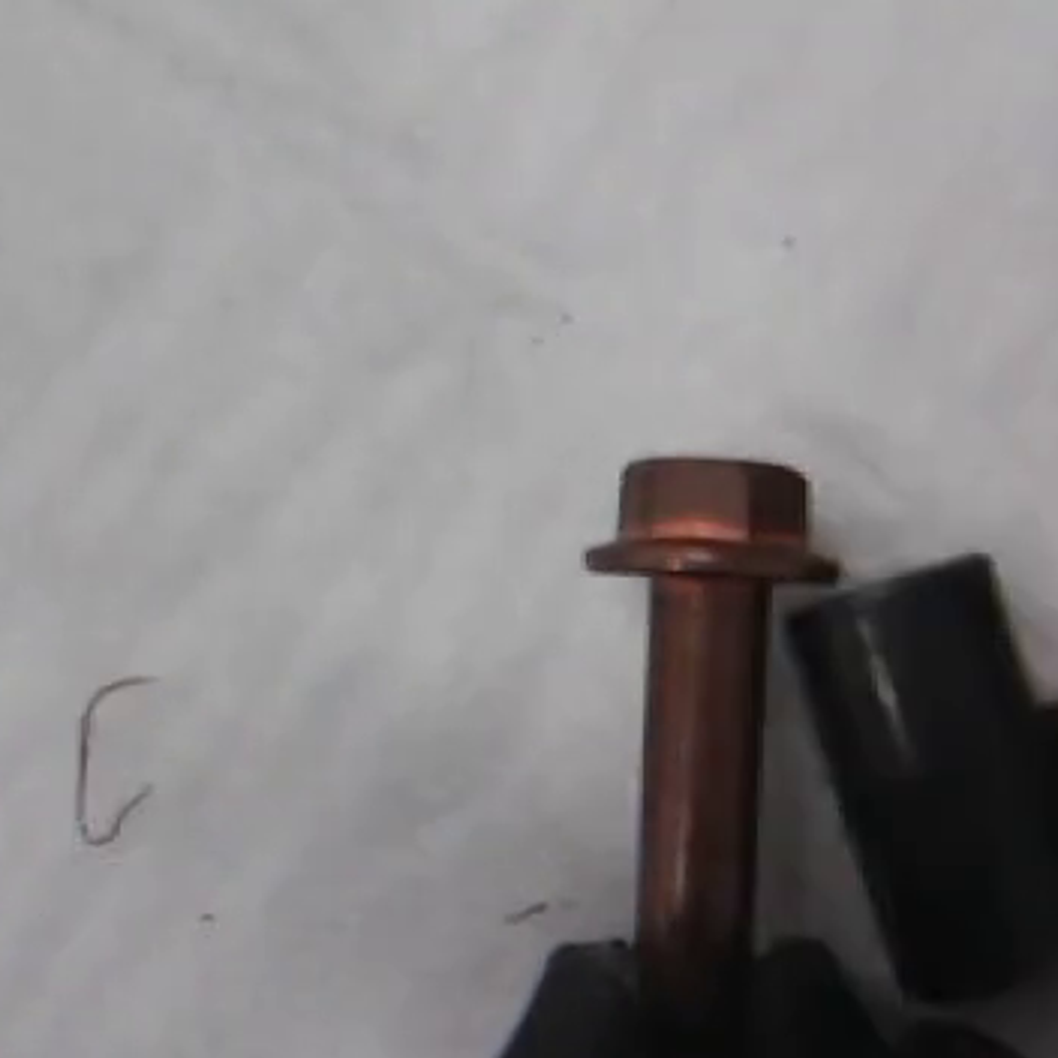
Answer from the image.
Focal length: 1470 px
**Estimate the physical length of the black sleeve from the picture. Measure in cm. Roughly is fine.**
3 cm

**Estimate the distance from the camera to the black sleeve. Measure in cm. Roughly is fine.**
12 cm

